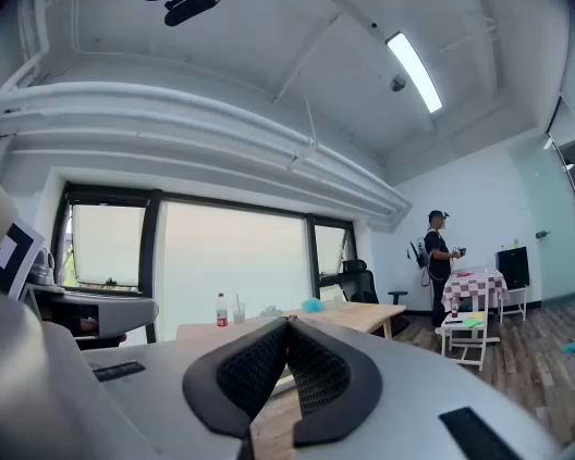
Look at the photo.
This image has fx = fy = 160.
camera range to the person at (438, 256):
159.7 cm
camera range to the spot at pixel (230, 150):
113.6 cm
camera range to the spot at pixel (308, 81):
161.8 cm
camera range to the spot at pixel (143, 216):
107.9 cm
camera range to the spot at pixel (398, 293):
146.7 cm
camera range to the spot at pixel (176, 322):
107.3 cm
